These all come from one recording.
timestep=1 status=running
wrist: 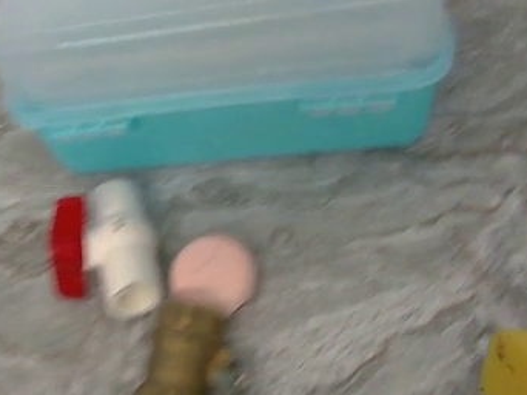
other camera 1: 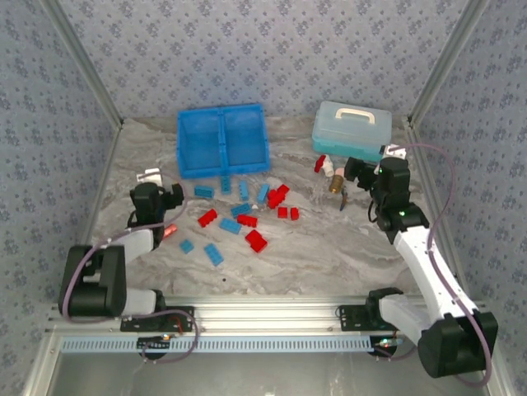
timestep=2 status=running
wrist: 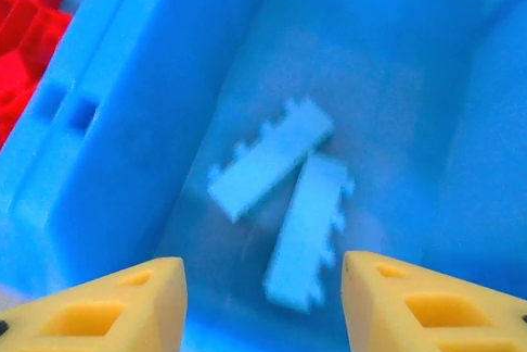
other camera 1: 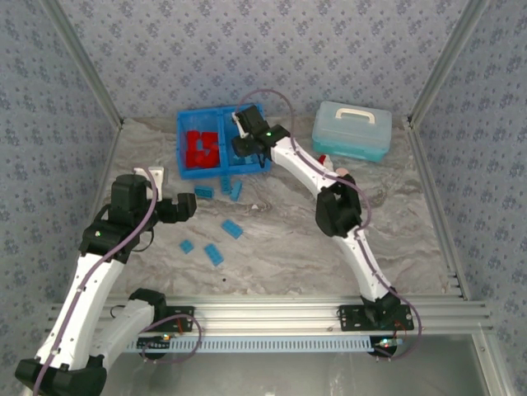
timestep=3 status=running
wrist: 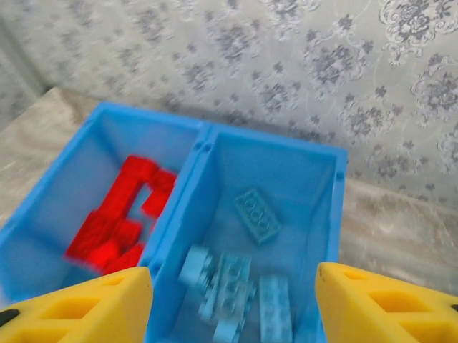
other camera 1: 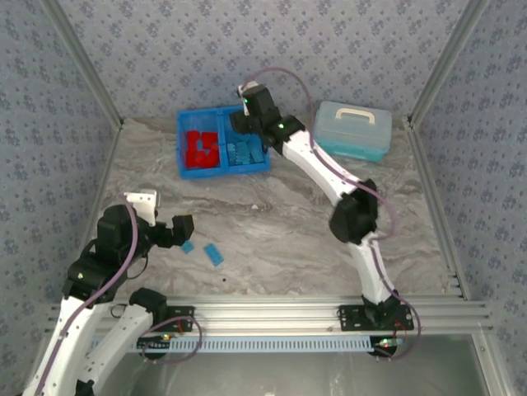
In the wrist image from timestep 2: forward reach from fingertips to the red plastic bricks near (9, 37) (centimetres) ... 16
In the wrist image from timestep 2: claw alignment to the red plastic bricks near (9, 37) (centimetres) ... left 14 and up 1
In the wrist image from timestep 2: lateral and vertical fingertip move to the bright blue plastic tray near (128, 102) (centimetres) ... left 4 and up 2
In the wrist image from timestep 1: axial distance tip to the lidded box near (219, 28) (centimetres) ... 24
